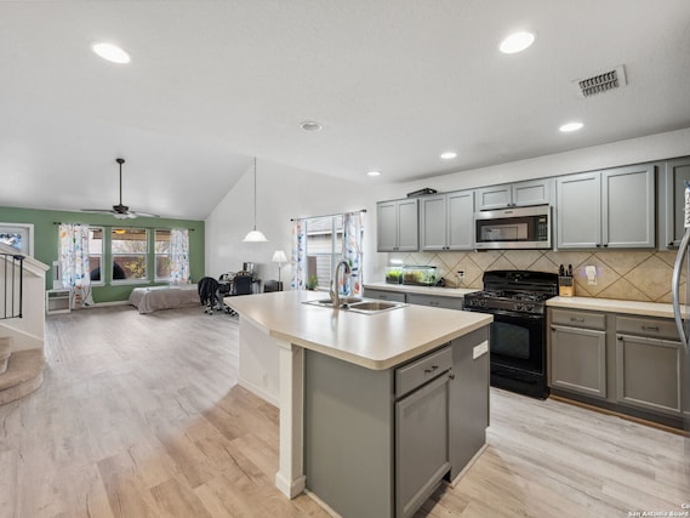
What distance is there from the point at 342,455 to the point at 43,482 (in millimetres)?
1840

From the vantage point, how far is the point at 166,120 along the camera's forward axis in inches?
104

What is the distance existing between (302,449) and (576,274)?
3195 millimetres

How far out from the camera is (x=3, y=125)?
193 inches

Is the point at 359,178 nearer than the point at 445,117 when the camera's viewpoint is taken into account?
No

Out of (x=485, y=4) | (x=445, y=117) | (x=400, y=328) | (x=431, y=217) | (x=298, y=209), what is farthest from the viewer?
(x=298, y=209)

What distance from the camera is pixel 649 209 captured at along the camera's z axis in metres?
2.83

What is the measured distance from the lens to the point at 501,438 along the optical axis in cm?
245

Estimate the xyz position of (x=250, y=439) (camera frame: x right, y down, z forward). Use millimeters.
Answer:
(-698, 1328, 2443)

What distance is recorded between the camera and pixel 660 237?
2803 mm

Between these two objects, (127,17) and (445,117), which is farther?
(445,117)

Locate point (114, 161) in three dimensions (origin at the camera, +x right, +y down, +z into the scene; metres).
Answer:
(-4.42, -1.86, 6.36)

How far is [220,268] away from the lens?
9326mm

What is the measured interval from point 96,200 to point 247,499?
8.31 meters

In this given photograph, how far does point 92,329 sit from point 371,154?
19.2 feet

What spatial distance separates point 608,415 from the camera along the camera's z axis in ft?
9.20

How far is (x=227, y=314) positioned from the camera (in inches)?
287

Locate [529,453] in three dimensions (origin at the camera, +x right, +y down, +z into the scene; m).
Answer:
(1.25, 1.32, 2.27)

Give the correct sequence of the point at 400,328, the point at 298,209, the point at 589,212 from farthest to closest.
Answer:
1. the point at 298,209
2. the point at 589,212
3. the point at 400,328

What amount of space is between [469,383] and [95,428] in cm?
282

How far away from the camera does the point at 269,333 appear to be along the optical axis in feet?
6.22

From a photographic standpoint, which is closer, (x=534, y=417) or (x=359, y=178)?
(x=534, y=417)

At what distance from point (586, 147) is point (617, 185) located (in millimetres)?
586
